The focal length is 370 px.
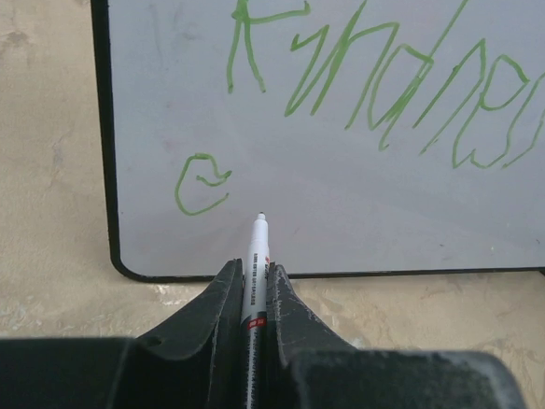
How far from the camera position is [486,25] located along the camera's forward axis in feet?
0.523

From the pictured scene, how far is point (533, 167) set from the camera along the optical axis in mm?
237

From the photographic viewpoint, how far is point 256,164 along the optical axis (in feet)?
0.613

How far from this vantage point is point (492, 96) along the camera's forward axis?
187 mm

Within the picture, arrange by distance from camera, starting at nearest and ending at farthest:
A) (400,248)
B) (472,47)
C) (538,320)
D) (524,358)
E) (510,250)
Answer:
(472,47)
(400,248)
(510,250)
(524,358)
(538,320)

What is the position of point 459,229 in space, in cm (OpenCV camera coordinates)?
(14.1, 1.9, 27.1)

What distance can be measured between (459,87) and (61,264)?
9.82 inches

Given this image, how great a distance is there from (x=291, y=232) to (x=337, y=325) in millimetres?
148

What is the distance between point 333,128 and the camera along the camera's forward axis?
0.180 metres

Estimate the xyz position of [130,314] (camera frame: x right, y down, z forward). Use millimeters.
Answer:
(-90, 69, 227)

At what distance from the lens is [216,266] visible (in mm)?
128

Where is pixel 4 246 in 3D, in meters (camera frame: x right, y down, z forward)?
(-0.164, 0.026, 0.220)

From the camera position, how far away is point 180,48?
13.8cm

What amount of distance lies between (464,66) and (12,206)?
0.275m

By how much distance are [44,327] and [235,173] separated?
143 mm

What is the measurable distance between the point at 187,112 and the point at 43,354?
13.6 centimetres

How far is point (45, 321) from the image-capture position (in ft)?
0.682

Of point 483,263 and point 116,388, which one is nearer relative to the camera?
point 116,388

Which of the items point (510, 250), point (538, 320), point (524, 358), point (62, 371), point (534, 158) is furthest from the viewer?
point (538, 320)

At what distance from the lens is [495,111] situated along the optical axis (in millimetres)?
195

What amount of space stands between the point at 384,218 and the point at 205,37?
162mm

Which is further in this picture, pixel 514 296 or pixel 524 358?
pixel 514 296
